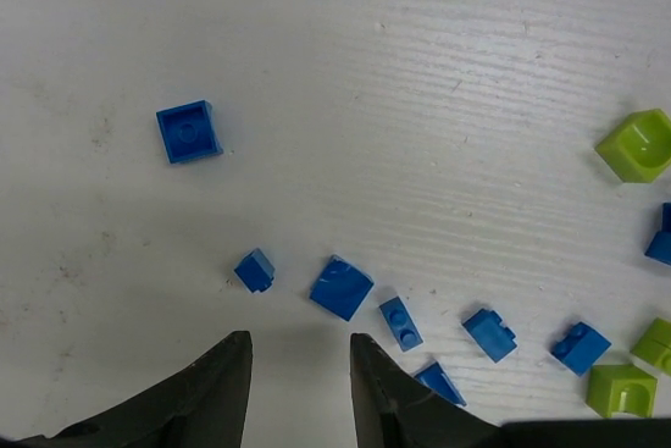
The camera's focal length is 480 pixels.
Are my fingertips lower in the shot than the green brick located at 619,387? No.
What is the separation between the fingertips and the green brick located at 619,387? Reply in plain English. From the end effector fingertips to the green brick located at 619,387 it is 11.1 cm.
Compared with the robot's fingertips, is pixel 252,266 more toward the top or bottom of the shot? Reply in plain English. Pixel 252,266 is closer to the top edge than the robot's fingertips.
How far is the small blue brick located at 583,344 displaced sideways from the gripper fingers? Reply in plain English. The lateral move that lines the hand up with the small blue brick located at 583,344 is 9.5 cm right.
